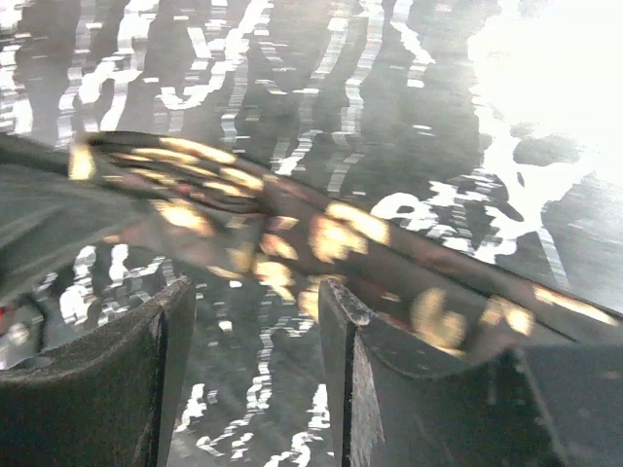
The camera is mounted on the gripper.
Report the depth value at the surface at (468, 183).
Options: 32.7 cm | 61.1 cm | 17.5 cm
17.5 cm

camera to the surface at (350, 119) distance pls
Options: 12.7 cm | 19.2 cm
19.2 cm

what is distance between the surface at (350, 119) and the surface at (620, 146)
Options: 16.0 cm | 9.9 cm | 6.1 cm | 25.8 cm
9.9 cm

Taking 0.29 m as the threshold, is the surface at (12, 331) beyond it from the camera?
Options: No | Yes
Yes

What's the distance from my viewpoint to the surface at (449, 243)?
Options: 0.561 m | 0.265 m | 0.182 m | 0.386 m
0.182 m

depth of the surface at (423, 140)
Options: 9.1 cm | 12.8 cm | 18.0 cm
18.0 cm

